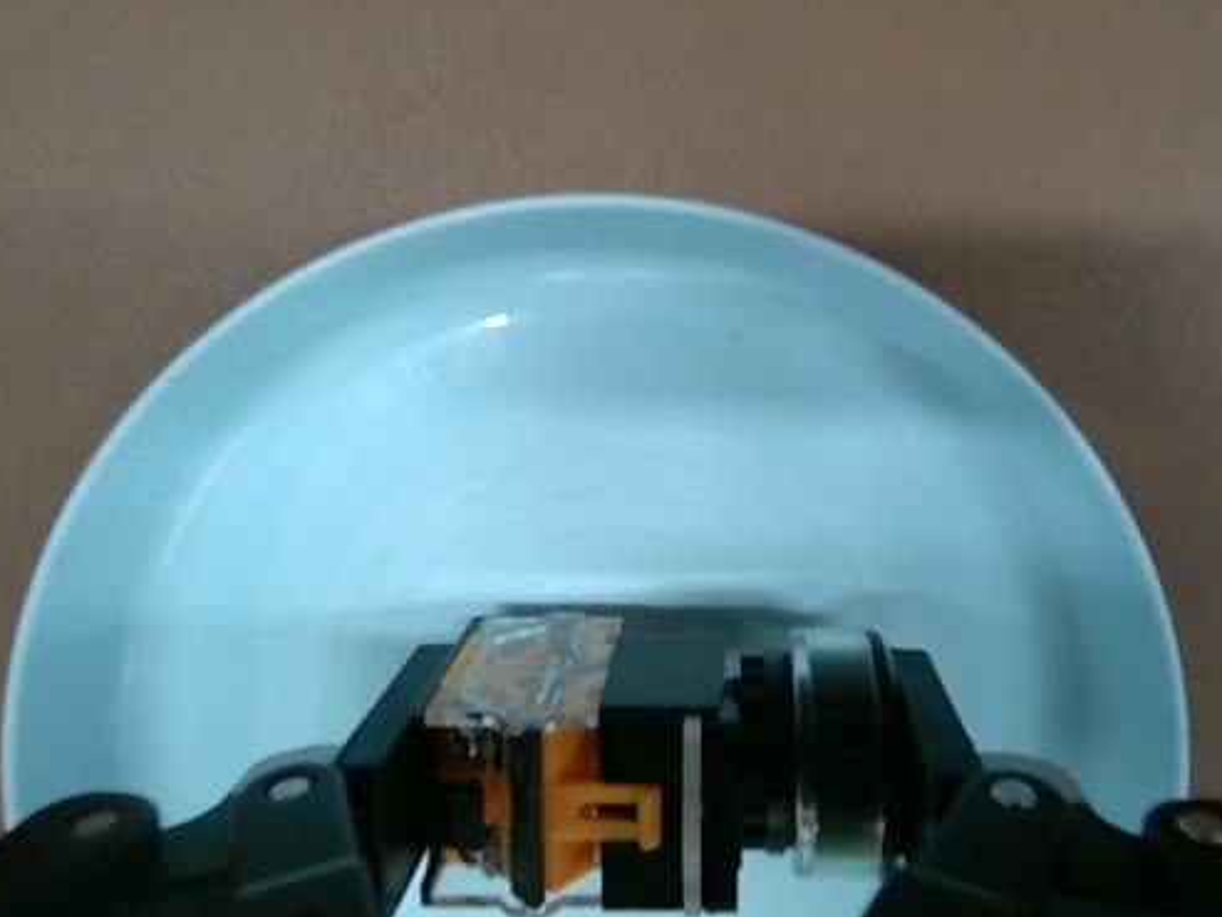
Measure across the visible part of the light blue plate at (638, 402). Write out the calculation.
Real span ≈ 16.5 cm
Opposite edges: (66, 508), (1127, 511)
Span in pixels = sqrt((1127 - 66)^2 + (511 - 508)^2) = 1061 px
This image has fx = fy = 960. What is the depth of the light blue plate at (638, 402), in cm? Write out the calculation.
Depth = focal length * real span / span in pixels = 960 * 16.5 / 1061 = 14.9 cm
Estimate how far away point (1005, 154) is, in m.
0.16
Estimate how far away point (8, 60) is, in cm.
15.7
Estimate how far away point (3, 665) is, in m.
0.17
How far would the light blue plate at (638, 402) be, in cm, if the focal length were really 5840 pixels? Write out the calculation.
Depth = focal length * real span / span in pixels = 5840 * 16.5 / 1061 = 90.8 cm
